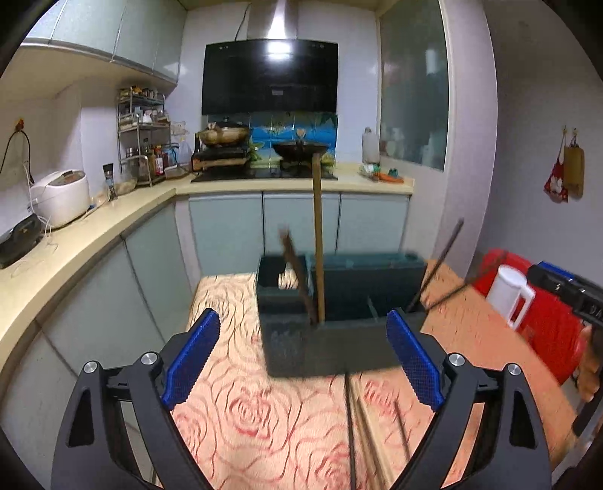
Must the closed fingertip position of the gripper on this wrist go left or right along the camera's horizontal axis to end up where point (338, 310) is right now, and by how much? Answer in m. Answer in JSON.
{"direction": "right", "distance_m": 0.049}

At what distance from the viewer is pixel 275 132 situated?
1.396 meters

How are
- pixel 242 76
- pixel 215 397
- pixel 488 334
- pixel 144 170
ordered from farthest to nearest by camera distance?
pixel 242 76 → pixel 144 170 → pixel 488 334 → pixel 215 397

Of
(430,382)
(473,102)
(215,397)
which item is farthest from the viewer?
(473,102)

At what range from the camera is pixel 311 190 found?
1050mm

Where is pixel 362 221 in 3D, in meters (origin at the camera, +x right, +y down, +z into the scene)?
(0.313, -0.144, 1.144)

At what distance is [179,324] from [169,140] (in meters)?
1.183

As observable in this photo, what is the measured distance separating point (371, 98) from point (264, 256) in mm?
1591

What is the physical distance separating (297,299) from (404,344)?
14.3cm

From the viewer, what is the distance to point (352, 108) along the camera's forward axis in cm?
135.6

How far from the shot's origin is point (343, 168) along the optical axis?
1531 mm

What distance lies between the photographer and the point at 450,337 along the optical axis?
1.137 feet

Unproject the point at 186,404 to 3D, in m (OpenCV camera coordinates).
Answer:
(-0.156, 0.210, 0.236)

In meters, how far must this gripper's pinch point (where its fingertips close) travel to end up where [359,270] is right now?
0.150

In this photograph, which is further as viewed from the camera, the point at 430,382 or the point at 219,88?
the point at 219,88

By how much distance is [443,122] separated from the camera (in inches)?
29.64

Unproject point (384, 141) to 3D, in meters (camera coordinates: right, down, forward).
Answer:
(0.561, -0.734, 1.371)

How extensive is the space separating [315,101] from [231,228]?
931 millimetres

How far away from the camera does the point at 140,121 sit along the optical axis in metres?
0.884

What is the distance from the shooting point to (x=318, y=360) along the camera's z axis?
0.275 meters

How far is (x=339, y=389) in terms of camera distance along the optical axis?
0.913ft

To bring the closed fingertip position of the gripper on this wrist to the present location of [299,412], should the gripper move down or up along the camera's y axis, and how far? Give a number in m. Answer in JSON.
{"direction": "down", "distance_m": 0.174}

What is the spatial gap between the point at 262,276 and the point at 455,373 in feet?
0.751

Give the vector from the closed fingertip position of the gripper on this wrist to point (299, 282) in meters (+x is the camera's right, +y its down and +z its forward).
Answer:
(-0.001, -0.009, 0.051)

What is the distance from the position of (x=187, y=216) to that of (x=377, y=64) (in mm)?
1617

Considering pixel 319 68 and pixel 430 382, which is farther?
pixel 319 68

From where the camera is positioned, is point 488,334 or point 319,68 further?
point 319,68
